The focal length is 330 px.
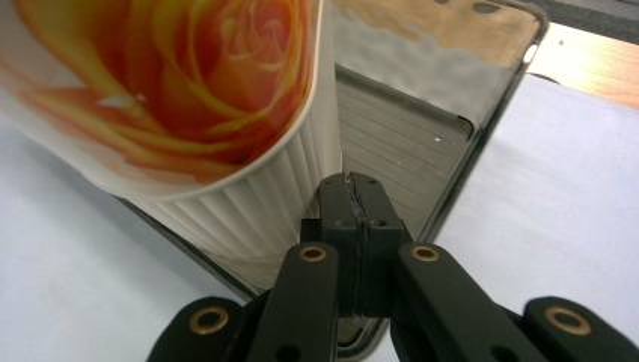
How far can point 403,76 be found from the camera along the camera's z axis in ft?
0.658

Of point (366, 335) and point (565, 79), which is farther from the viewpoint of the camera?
point (565, 79)

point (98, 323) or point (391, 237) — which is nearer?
point (391, 237)

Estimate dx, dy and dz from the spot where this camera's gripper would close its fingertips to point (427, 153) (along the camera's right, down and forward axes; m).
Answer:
(0.055, -0.025, 0.078)

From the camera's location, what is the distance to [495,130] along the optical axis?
192mm

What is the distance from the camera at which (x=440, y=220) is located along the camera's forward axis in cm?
17.2

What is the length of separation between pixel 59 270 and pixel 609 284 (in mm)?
280

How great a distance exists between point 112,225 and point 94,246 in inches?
0.56

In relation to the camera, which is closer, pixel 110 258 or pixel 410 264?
pixel 410 264

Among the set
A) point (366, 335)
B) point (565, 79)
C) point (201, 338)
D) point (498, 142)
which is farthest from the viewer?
point (565, 79)

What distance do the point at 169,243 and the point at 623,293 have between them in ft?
0.740

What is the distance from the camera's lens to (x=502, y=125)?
19.5 centimetres

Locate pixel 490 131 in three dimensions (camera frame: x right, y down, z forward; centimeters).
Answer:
(10.1, -2.9, 19.0)

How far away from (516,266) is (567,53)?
0.182m

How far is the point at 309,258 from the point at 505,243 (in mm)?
134

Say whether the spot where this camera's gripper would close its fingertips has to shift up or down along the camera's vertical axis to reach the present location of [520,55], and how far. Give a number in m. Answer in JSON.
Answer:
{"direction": "up", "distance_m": 0.064}

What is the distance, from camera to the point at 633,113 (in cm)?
19.2

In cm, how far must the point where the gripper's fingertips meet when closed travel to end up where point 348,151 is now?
8.8

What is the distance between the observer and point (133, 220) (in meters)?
0.187

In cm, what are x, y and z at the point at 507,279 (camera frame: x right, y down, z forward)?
(9.1, 4.7, 15.7)

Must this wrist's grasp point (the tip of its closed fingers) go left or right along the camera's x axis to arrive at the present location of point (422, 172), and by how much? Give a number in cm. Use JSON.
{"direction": "right", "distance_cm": 5.0}

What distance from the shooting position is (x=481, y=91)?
0.176m

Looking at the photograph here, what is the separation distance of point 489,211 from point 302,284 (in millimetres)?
144

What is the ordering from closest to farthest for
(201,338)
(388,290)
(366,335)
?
(201,338), (388,290), (366,335)

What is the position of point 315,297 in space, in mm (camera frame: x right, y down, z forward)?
(0, 21, 60)

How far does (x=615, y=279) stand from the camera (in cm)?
15.3

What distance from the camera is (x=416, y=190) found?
18.1 centimetres
